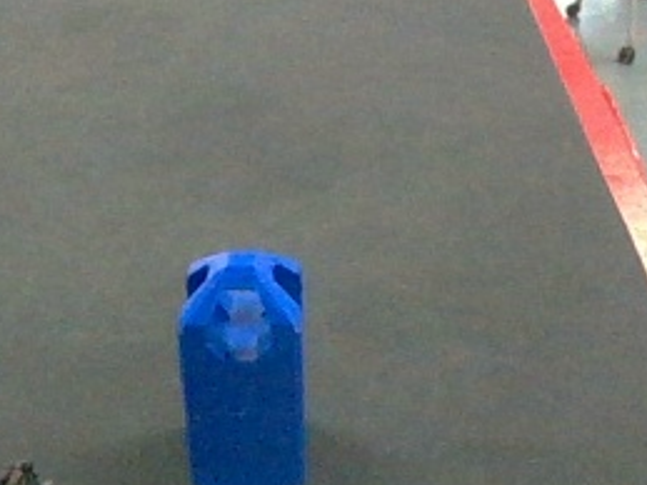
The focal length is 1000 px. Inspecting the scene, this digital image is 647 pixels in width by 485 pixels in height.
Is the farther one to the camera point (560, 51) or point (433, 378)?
point (560, 51)

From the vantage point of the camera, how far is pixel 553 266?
1.873 feet

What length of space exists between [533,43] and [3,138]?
48.2 cm

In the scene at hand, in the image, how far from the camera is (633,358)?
49.0cm

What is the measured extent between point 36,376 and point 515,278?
260 mm

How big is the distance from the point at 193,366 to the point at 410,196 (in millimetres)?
309

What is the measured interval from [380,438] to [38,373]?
0.166 m

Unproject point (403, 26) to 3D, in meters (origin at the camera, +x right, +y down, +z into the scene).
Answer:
(0.077, -0.209, 0.971)

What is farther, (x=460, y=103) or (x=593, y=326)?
(x=460, y=103)

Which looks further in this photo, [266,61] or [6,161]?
[266,61]

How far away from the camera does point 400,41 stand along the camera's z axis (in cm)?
93.3

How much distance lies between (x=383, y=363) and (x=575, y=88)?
0.437 m

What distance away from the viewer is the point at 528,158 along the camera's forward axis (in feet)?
2.321

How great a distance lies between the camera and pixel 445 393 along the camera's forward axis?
0.464 meters

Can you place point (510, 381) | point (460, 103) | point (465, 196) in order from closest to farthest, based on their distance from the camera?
point (510, 381), point (465, 196), point (460, 103)

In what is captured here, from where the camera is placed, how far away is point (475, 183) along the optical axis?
2.193 ft

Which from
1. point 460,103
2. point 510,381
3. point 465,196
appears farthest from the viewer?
point 460,103

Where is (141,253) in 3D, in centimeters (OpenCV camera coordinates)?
(-10.5, 0.7, 58.3)

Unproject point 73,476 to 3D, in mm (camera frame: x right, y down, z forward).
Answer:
(-103, 96, 415)

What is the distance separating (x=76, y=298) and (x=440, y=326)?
193 mm

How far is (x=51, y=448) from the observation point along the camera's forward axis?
1.407 feet

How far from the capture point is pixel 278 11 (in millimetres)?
1007

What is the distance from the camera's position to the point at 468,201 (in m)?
0.645
